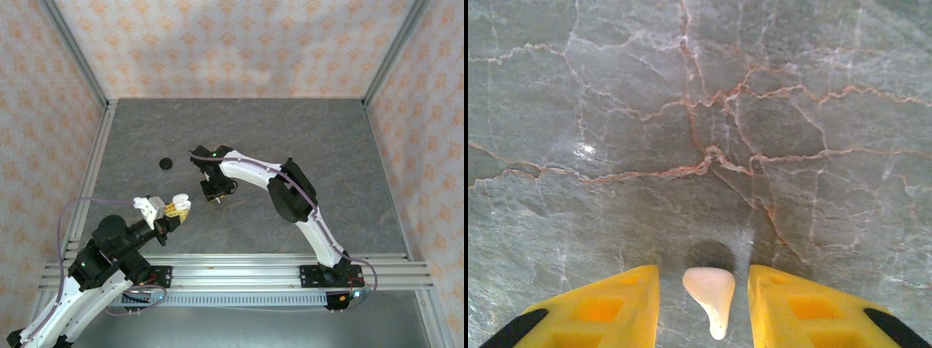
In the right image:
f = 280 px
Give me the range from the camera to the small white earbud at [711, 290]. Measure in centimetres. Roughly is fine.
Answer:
9 cm or so.
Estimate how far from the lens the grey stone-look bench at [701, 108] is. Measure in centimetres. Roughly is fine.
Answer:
Approximately 7 cm.
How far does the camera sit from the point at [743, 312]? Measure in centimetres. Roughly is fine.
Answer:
The camera is 10 cm from the point at [743, 312].
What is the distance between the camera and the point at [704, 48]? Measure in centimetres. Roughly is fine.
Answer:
It's 7 cm away.
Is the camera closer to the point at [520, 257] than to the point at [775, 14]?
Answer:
no
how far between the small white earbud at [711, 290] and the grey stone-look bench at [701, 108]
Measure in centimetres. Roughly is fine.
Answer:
About 5 cm, straight-line.
